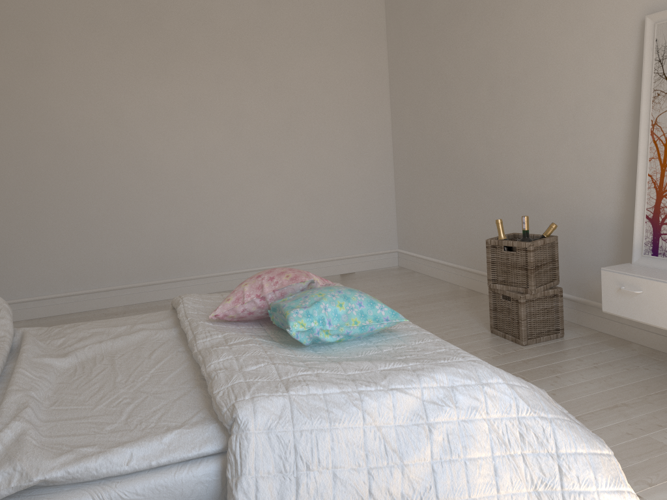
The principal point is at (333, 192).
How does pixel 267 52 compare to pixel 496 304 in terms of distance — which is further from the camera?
pixel 267 52

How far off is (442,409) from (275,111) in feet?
12.1

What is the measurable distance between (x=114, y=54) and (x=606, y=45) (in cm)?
332

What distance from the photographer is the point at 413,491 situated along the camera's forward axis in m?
1.24

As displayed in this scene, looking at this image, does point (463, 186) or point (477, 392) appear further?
point (463, 186)

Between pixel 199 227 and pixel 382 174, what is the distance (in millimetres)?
1676

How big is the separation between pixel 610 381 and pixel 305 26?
3.54 m

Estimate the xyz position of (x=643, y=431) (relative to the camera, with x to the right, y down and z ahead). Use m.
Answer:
(1.10, 0.85, 2.04)

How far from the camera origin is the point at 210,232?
460 centimetres

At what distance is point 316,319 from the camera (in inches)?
63.5

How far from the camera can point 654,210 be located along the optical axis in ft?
8.63

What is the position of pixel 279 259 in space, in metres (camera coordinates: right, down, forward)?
(-0.45, 0.57, 4.83)

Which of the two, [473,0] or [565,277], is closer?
[565,277]

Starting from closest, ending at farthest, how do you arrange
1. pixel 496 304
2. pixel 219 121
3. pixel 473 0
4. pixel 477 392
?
pixel 477 392 < pixel 496 304 < pixel 473 0 < pixel 219 121

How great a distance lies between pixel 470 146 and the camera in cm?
410

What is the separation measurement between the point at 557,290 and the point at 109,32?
139 inches

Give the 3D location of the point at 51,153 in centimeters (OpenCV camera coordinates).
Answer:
(-203, -28, 415)

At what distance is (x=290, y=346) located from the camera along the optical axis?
65.6 inches

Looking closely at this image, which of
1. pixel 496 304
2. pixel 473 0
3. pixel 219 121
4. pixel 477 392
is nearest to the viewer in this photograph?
pixel 477 392

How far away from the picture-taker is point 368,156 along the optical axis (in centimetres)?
510

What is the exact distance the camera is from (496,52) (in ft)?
12.3

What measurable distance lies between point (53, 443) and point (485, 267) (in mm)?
3295

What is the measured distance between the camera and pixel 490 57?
12.5ft
